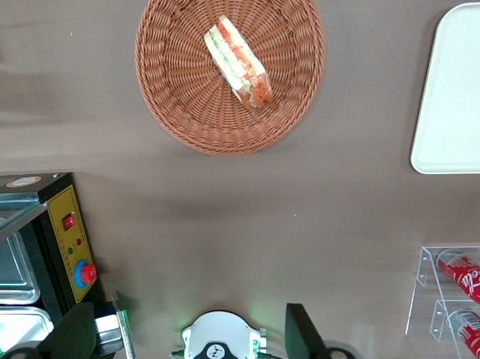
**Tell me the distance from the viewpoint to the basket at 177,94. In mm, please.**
approximately 577 mm

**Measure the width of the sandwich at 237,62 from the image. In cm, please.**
approximately 5.1 cm

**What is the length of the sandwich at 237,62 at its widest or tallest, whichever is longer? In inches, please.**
approximately 5.9 in

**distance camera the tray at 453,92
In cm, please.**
approximately 54.0 cm

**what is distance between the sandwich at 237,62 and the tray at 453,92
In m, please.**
approximately 0.375 m

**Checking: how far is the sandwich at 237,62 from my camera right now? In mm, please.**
approximately 461 mm

